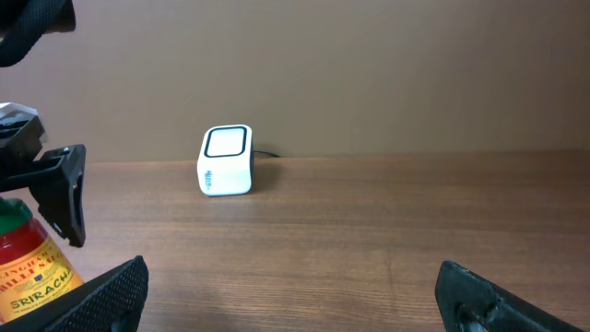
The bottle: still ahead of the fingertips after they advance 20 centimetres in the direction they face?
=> no
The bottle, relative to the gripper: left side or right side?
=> left
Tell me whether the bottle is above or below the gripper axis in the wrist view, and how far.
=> 10.1 centimetres down
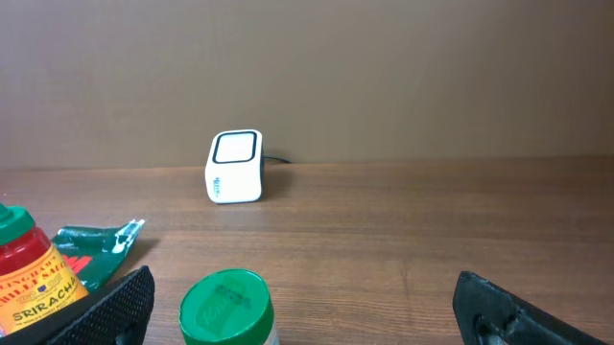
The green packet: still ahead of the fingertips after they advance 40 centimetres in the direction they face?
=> no
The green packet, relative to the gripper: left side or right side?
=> left
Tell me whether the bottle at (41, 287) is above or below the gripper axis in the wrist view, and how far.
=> 10.0 centimetres down
